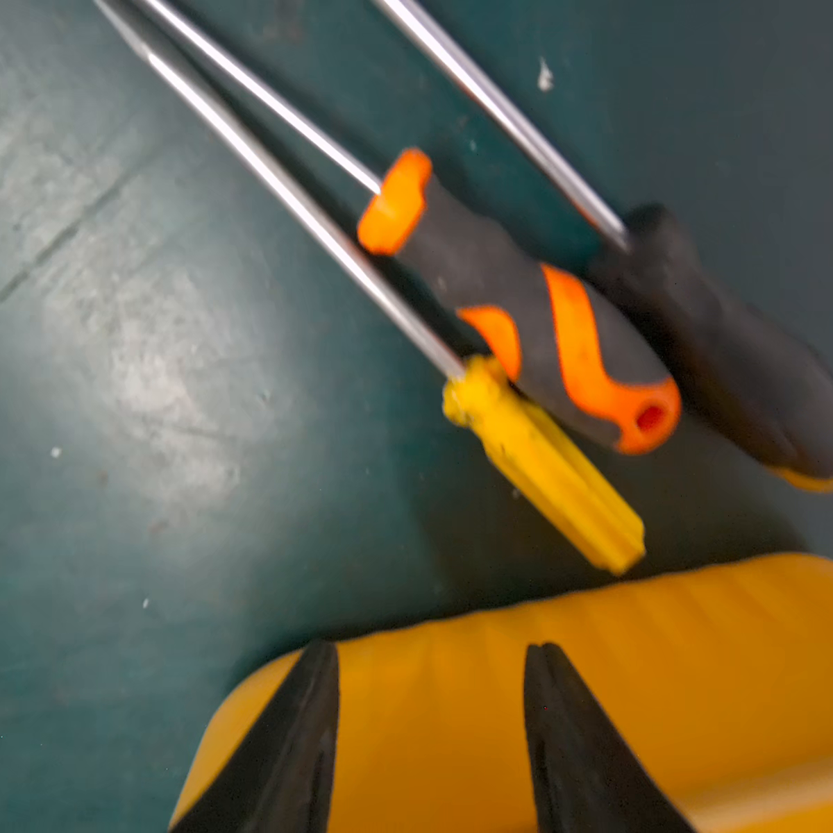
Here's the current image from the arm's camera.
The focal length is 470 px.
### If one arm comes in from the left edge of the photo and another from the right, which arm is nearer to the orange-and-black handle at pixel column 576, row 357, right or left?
Right

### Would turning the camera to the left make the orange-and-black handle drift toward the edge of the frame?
Yes

